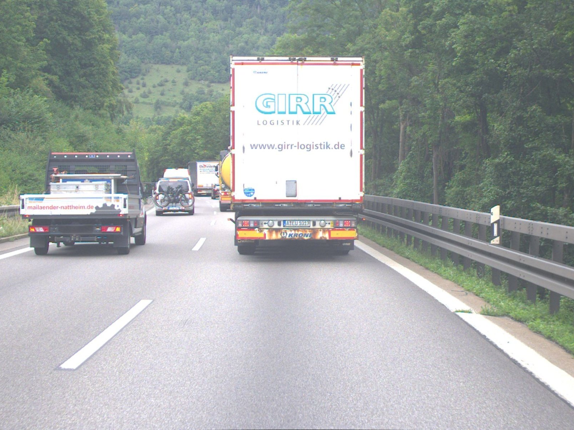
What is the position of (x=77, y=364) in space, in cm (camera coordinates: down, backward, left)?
(125, -1033, 176)

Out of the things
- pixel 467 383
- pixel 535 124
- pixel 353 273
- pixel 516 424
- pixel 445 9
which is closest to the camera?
pixel 516 424

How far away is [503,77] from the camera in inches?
1568

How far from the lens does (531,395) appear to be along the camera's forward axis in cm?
916

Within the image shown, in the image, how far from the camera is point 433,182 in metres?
55.9

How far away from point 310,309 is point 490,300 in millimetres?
3189

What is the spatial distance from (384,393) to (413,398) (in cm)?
32

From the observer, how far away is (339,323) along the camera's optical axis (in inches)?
534

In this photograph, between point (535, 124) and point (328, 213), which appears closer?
point (328, 213)

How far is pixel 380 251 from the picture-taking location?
26.4 m

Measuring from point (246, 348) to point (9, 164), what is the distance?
47.2 meters

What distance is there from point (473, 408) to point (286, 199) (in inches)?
564

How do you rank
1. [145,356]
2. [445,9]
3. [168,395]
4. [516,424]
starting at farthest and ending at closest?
[445,9]
[145,356]
[168,395]
[516,424]

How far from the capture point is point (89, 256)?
80.3 feet

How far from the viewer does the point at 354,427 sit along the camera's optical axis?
7703 millimetres

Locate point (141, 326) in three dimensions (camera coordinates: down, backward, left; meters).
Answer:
(1.18, -13.16, 1.55)

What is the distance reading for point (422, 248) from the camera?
85.1 ft

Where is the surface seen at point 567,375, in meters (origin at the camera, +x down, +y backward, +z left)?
(1.33, -10.16, -2.32)

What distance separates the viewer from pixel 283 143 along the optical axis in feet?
74.4

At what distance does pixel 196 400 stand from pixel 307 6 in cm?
6245

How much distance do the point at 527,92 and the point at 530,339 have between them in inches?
976

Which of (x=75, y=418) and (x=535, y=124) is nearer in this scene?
(x=75, y=418)

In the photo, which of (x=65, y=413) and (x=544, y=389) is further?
(x=544, y=389)
